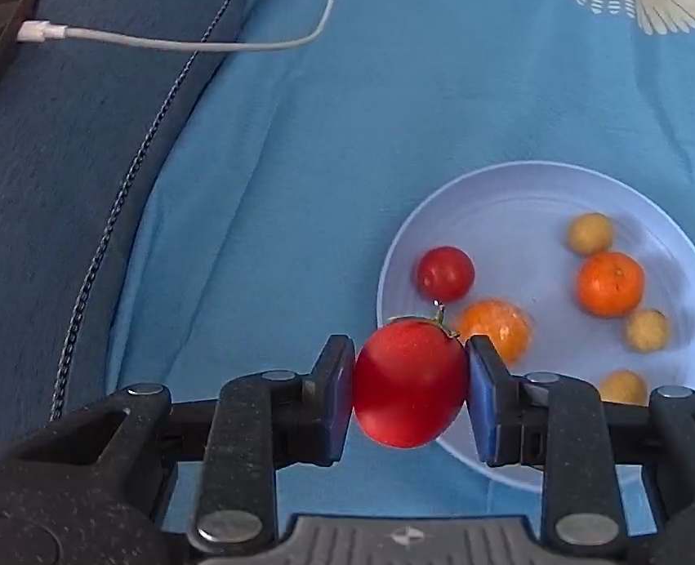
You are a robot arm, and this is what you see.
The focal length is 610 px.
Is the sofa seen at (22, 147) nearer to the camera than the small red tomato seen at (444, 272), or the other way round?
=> Pretty sure it's the sofa.
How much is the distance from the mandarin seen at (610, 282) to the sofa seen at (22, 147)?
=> My estimate is 300 millimetres.
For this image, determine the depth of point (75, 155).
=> Estimated at 275 millimetres.
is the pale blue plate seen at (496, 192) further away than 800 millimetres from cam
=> Nope
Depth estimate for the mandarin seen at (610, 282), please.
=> 304 millimetres, roughly.
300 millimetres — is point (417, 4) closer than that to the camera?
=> Nope
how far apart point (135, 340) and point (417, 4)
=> Around 328 millimetres.
